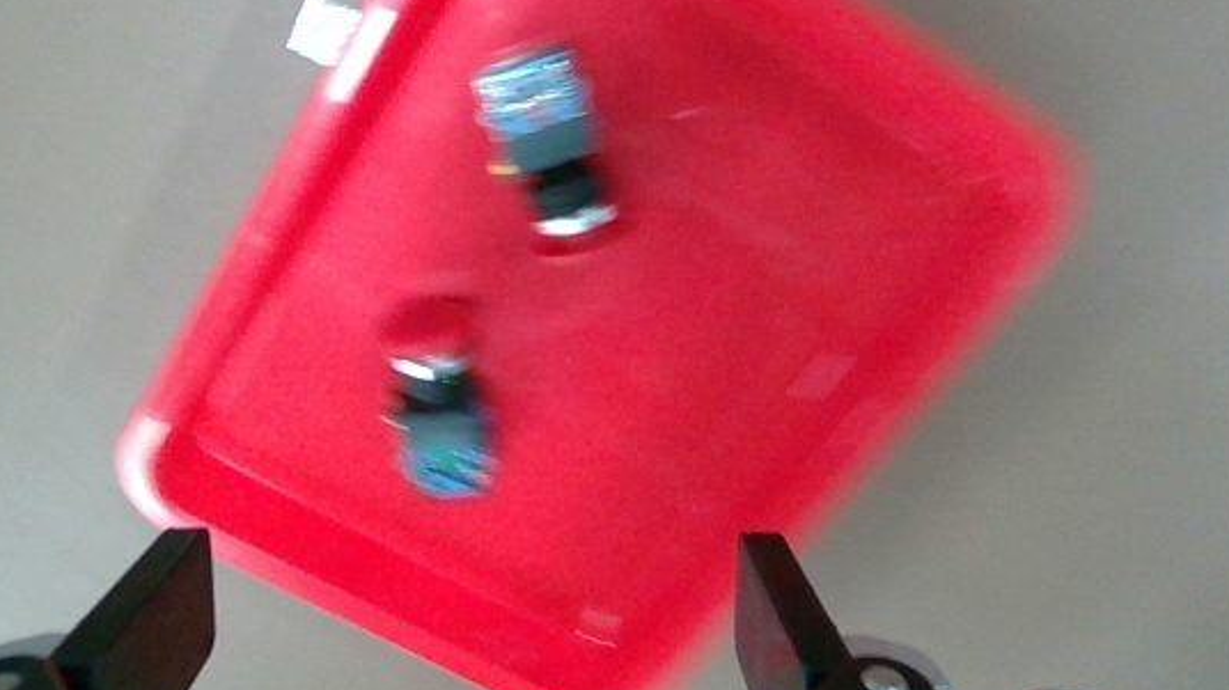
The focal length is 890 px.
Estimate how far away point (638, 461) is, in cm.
39.8
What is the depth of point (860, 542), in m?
0.412
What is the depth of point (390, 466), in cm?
39.9
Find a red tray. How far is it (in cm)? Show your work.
Position in the image: (835, 202)
Endpoints: (298, 123), (875, 459)
Size in pixels = √((875 − 298)² + (459 − 123)²) = 668 px
Real size ≈ 26.8 cm
Distance = focal length × real size ÷ size in pixels = 890 × 26.8 ÷ 668 = 35.7 cm
